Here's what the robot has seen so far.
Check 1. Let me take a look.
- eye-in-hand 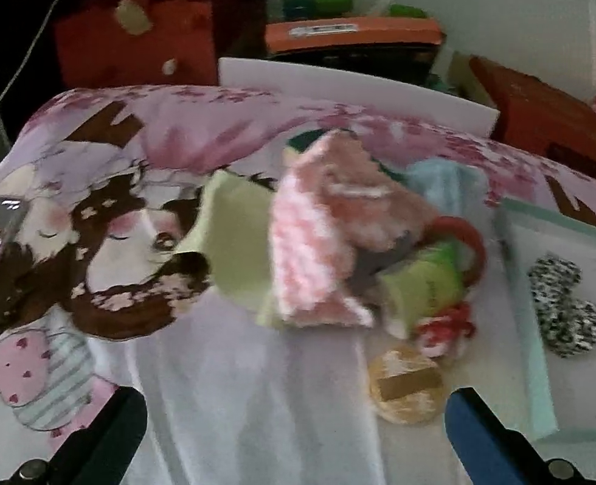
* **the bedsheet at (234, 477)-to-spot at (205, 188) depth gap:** 15 centimetres
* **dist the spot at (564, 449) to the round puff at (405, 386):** 15 centimetres
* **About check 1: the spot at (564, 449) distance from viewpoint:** 19 centimetres
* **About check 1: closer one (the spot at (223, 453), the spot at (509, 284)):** the spot at (223, 453)
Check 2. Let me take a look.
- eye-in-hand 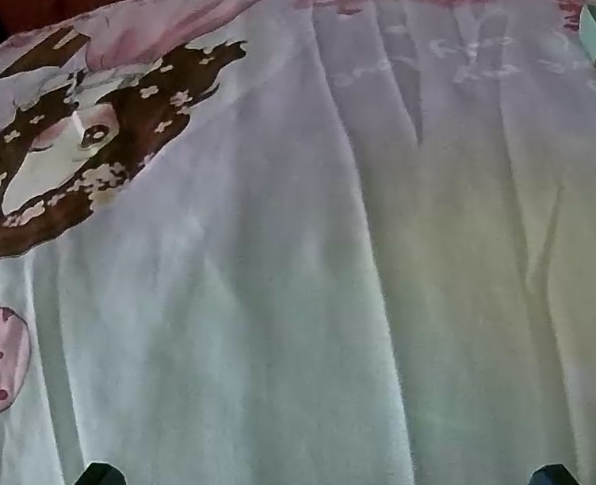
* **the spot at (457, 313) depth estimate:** 15 centimetres
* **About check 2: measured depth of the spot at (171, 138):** 25 centimetres
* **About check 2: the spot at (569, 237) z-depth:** 16 centimetres
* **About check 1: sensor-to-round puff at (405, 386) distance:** 20 centimetres
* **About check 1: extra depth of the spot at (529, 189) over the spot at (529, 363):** 17 centimetres
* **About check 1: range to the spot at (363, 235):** 23 centimetres
